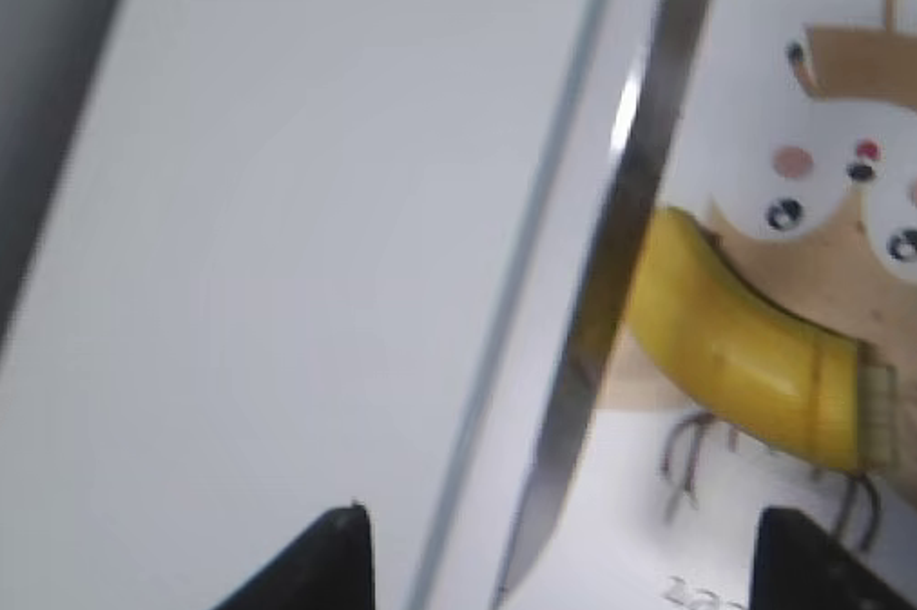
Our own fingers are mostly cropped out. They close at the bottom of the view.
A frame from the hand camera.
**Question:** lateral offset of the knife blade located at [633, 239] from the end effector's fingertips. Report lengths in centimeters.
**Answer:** right 2.4 centimeters

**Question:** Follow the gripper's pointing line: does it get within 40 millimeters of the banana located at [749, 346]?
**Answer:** no

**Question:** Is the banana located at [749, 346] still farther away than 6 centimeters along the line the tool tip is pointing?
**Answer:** yes

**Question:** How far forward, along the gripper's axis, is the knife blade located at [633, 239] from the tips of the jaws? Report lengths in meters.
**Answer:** 0.164 meters

